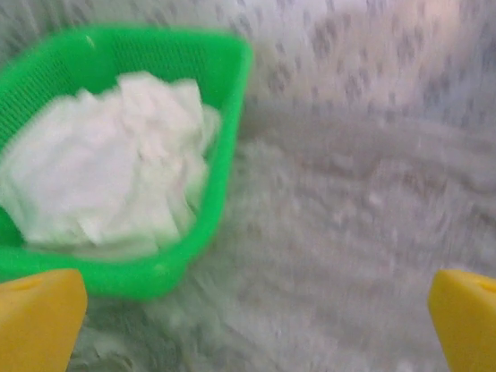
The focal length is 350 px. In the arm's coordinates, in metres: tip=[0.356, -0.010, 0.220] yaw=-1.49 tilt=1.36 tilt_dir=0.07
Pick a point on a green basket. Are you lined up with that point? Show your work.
Green basket: at (166, 41)
Where the gripper would land if lowered straight down: below the image
Error right in the image ≈ -0.115 m
Error up in the image ≈ 0.419 m
Image right, in the arm's axes = (cos(yaw), sin(yaw)) = (cos(-1.49), sin(-1.49)) = (0.081, -0.997)
Image up, in the arm's axes = (-sin(yaw), cos(yaw)) = (0.997, 0.081)
Move = error right × image right + error up × image up = -0.115 × (0.081, -0.997) + 0.419 × (0.997, 0.081) = (0.408, 0.149) m
New position = tip + move = (0.356, -0.010) + (0.408, 0.149) = (0.764, 0.139) m
Distance to move = √(0.408² + 0.149²) = 0.434 m
Lined up (within 0.02 m)? 0.434 ≥ 0.02, so no
